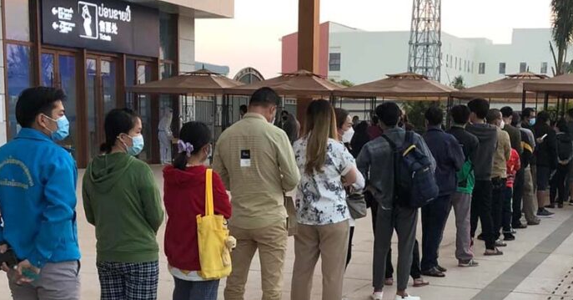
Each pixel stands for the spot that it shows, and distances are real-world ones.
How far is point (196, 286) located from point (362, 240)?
5.33 metres

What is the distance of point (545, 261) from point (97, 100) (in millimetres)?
13105

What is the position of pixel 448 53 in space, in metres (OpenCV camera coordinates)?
(18.96, -11.24, 78.17)

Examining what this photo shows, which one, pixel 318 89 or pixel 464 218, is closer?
pixel 464 218

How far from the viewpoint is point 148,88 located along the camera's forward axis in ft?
58.0

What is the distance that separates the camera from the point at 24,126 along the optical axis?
3.55m

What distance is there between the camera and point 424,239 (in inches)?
281

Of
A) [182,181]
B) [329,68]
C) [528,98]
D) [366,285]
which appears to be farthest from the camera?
[329,68]

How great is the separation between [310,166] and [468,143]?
115 inches

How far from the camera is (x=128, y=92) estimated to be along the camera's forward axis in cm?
1877

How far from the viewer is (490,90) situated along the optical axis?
659 inches

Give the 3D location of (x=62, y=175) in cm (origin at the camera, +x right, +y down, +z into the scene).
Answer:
(-116, 13, 346)

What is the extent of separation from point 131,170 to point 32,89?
28.8 inches

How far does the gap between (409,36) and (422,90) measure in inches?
2327

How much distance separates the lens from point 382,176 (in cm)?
590

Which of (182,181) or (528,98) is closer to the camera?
(182,181)

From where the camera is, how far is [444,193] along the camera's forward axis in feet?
22.3

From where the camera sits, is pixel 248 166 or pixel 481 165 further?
pixel 481 165

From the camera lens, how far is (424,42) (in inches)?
2740

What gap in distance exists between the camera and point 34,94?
3545mm

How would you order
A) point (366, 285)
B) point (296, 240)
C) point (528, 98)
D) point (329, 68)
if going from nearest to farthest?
point (296, 240) → point (366, 285) → point (528, 98) → point (329, 68)

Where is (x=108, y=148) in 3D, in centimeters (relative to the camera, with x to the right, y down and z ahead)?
(-107, -1, 404)

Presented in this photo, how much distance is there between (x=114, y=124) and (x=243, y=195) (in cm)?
113
